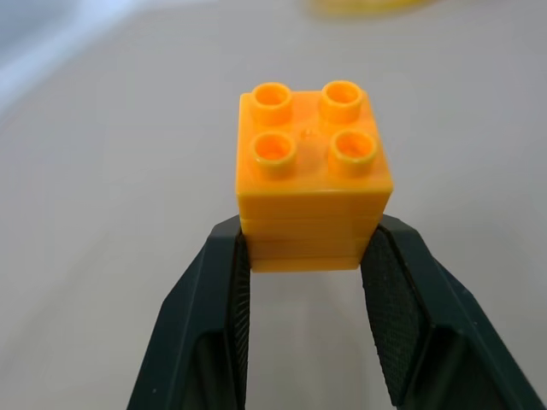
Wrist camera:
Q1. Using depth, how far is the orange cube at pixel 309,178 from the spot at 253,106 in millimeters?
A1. 22 millimeters

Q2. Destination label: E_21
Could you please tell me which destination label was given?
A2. E_21

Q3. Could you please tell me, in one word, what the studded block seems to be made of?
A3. Plastic

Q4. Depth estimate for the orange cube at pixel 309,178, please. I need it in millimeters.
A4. 71 millimeters

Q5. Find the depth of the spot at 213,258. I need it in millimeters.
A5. 72 millimeters

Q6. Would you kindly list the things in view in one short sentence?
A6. An orange toy brick, two dark gripper fingers, a pale grey surface and a blurry yellow object at the top edge are in view.

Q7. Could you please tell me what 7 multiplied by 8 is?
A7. It is 56.

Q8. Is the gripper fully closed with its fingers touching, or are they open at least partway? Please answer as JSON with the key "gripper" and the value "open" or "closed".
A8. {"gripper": "open"}

